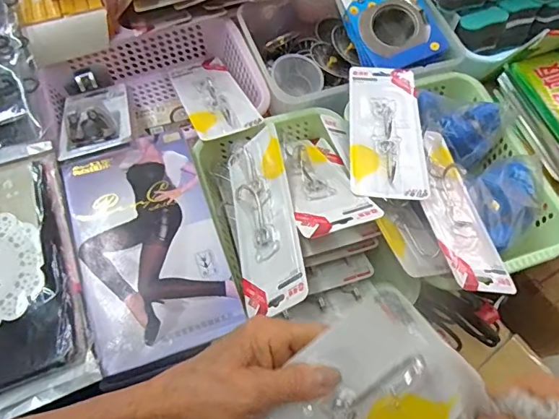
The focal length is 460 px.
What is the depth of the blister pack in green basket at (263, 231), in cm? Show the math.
Opposite edges: (247, 141), (280, 313)
True size ≈ 20.1 cm
Size in the image = √((280 − 247)² + (313 − 141)²) = 175 px
Depth = focal length × true size ÷ size in the image = 460 × 20.1 ÷ 175 = 52.8 cm
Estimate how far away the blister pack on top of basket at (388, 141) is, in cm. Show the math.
Opposite edges: (386, 68), (390, 199)
True size ≈ 16.7 cm
Size in the image = √((390 − 386)² + (199 − 68)²) = 131 px
Depth = focal length × true size ÷ size in the image = 460 × 16.7 ÷ 131 = 58.6 cm
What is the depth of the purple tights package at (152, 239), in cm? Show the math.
Opposite edges: (109, 152), (177, 354)
True size ≈ 23.7 cm
Size in the image = √((177 − 109)² + (354 − 152)²) = 213 px
Depth = focal length × true size ÷ size in the image = 460 × 23.7 ÷ 213 = 51.2 cm
